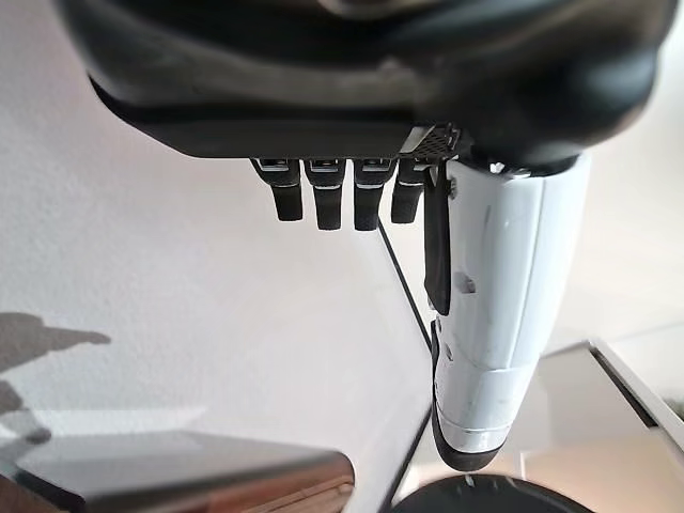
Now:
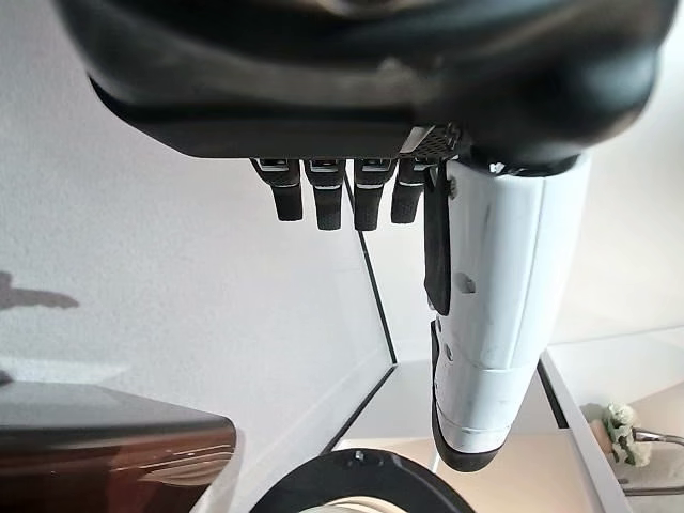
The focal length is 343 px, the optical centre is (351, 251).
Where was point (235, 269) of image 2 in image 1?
[284, 297]
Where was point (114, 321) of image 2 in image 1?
[182, 362]
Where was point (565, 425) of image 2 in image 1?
[654, 424]
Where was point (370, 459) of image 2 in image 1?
[481, 483]
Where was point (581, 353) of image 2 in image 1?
[646, 345]
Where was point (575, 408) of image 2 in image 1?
[663, 406]
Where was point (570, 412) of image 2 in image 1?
[658, 410]
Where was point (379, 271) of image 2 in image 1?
[415, 284]
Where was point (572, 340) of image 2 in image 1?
[633, 332]
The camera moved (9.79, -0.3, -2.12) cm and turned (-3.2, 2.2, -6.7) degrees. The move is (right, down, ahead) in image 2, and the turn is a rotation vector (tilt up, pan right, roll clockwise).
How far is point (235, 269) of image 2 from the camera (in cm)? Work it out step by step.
Same point in image 1: (284, 297)
Lens distortion: small
Without the rotation = (284, 297) rotated by (3.2, -2.2, 6.7) degrees = (267, 269)
Shift in x = 267 − 235 = 32 px
Pixels from centre = 267 − 351 = -84 px
Depth = (focal length × move right − pixels from centre × move ahead) / shift = (343 × 9.79 − (-84) × (-2.12)) / 32 = (3357.97 − 178.08) / 32 = 3179.89 / 32 = 99.4 cm
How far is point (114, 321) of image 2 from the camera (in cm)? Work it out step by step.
Same point in image 1: (182, 362)
Lens distortion: small
Without the rotation = (182, 362) rotated by (3.2, -2.2, 6.7) degrees = (157, 322)
Shift in x = 157 − 114 = 43 px
Pixels from centre = 157 − 351 = -194 px
Depth = (focal length × move right − pixels from centre × move ahead) / shift = (343 × 9.79 − (-194) × (-2.12)) / 43 = (3357.97 − 411.28) / 43 = 2946.69 / 43 = 68.5 cm
